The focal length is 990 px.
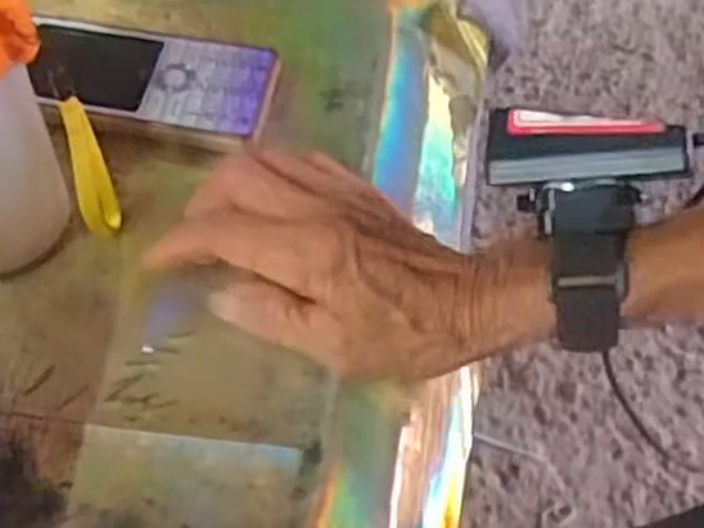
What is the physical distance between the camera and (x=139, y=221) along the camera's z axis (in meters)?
0.414

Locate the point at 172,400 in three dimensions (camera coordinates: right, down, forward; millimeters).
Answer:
(-67, 51, 370)

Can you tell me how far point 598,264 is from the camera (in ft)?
1.162

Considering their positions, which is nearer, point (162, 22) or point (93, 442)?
point (93, 442)

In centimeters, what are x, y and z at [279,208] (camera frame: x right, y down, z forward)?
(-2.7, -2.1, 37.0)

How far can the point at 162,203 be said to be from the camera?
0.423 metres

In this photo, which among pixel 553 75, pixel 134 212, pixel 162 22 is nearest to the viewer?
pixel 134 212

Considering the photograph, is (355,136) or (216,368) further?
(355,136)

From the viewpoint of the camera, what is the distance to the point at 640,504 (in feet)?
2.947

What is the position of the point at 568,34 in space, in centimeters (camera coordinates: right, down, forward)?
(27.2, -28.9, 125.0)

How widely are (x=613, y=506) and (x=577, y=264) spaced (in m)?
0.603

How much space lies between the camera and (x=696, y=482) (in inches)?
35.80

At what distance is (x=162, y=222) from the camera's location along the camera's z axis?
418mm

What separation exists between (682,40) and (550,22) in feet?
0.534

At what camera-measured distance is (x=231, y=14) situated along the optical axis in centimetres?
47.8

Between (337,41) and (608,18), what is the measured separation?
2.888 ft

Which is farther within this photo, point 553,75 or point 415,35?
point 553,75

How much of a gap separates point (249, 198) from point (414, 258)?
0.217 feet

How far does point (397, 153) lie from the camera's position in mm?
441

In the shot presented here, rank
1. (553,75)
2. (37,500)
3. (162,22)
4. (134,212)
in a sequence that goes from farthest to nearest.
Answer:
(553,75), (162,22), (134,212), (37,500)

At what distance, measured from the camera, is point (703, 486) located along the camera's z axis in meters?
0.911

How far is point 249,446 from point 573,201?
144 millimetres

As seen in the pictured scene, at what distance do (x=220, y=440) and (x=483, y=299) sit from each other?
0.357 ft
